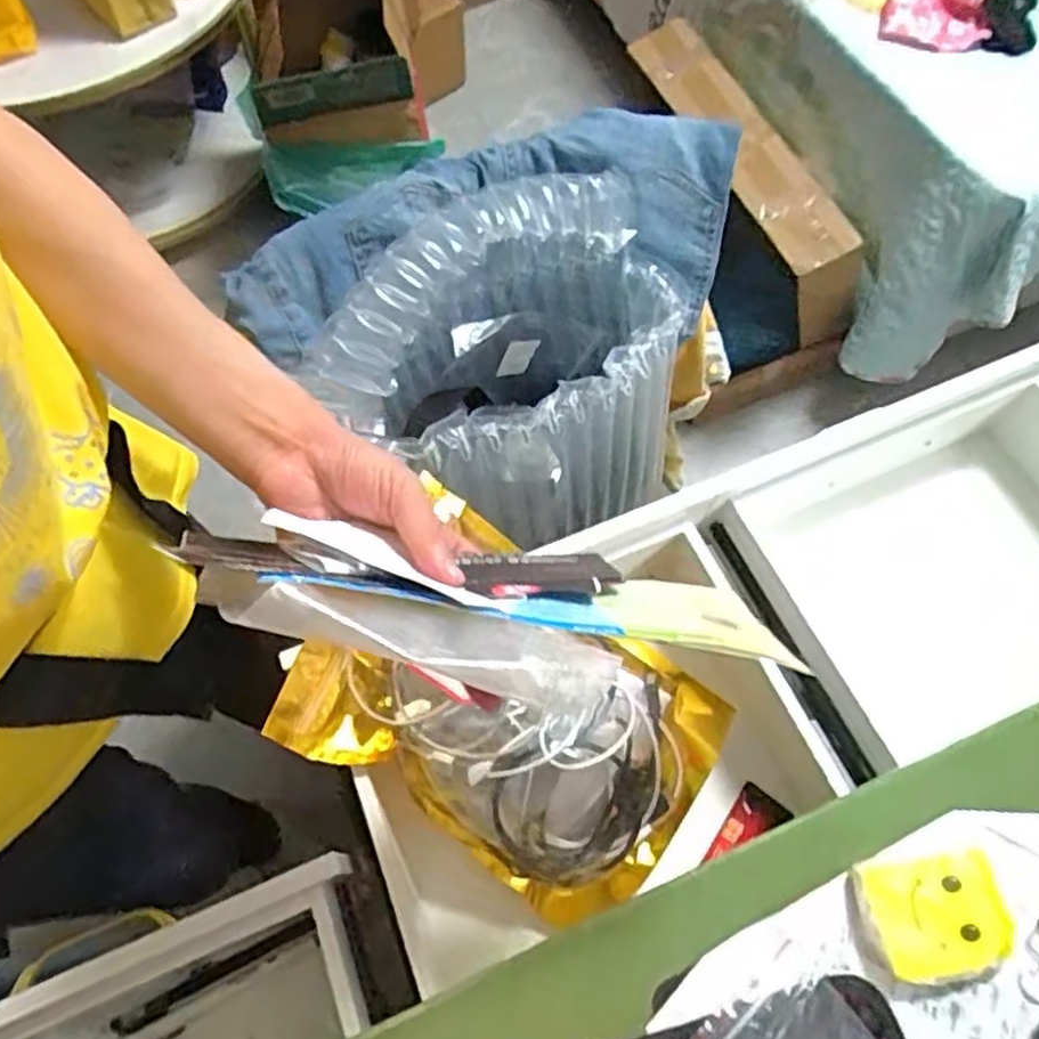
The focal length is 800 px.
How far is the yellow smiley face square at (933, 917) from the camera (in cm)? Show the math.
Edges: (857, 916), (1012, 916)
True span ≈ 8.4 cm
Apparent span = 1012 - 857 = 155 px
Depth = focal length × true span / apparent span = 800 × 8.4 / 155 = 43.4 cm
